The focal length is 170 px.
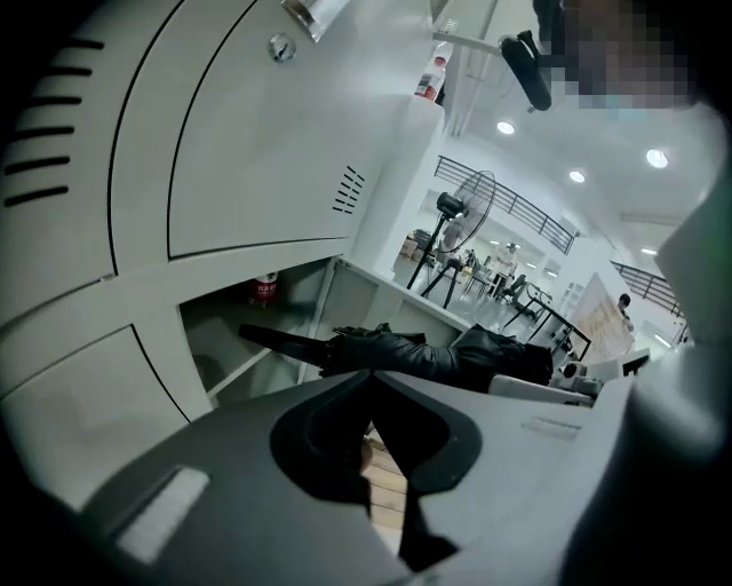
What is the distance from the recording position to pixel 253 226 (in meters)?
0.112

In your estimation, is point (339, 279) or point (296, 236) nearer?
point (296, 236)

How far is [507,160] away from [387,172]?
615.5 centimetres

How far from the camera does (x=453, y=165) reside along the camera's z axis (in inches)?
165.50

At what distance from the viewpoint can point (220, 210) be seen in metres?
0.081

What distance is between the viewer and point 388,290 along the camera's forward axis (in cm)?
26.7

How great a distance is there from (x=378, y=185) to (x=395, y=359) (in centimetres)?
29.1

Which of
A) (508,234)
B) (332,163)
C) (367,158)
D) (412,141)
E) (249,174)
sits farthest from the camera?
(508,234)

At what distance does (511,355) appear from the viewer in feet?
0.397

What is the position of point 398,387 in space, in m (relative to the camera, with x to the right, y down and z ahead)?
(0.016, 0.051, 0.082)

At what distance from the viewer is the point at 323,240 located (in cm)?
22.3

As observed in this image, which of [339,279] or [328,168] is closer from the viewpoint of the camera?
[328,168]

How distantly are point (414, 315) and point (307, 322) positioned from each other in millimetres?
271

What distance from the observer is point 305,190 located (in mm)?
144

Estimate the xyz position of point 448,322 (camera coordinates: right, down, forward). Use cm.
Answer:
(11.9, 4.8, 23.9)

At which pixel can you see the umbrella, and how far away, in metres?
[435,356], 0.136 metres

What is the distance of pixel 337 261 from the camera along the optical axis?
0.291 meters

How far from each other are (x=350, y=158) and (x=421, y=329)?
10.22 inches
